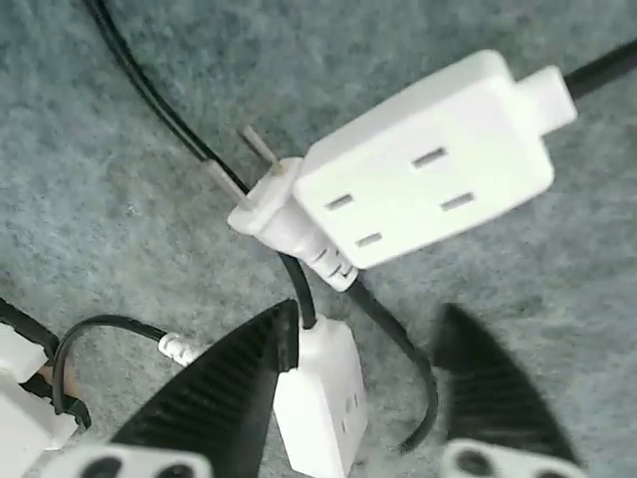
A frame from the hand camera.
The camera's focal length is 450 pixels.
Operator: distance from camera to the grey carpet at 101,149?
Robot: The camera is 0.135 m from the grey carpet at 101,149.
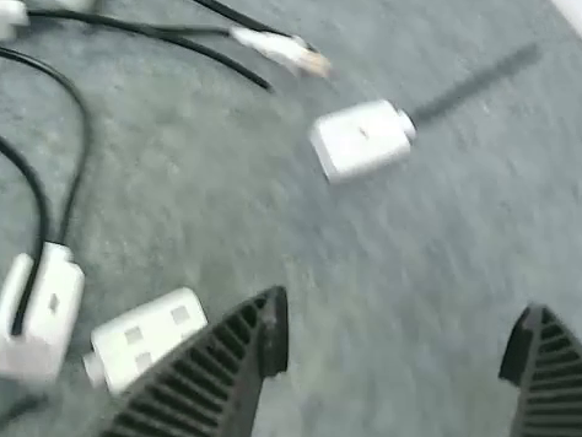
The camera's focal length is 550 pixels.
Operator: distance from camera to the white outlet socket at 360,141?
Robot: The camera is 0.300 m from the white outlet socket at 360,141.
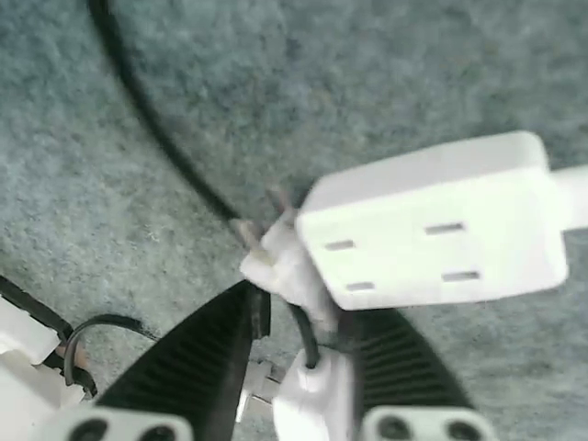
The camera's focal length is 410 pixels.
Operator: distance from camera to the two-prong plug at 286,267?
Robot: The camera is 0.101 m from the two-prong plug at 286,267.
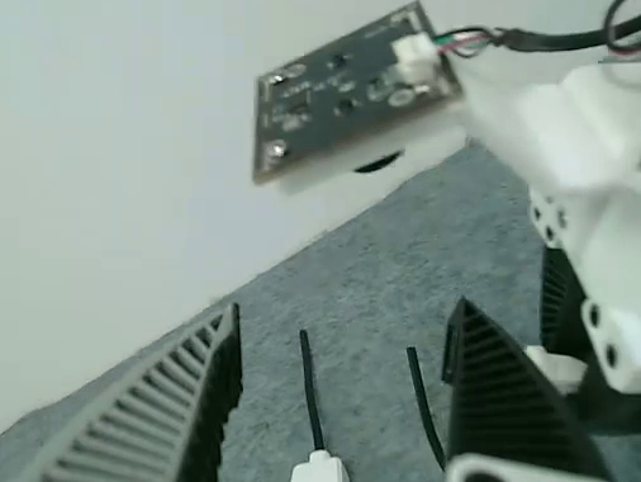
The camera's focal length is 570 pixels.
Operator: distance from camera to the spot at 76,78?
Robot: The camera is 0.427 m from the spot at 76,78.
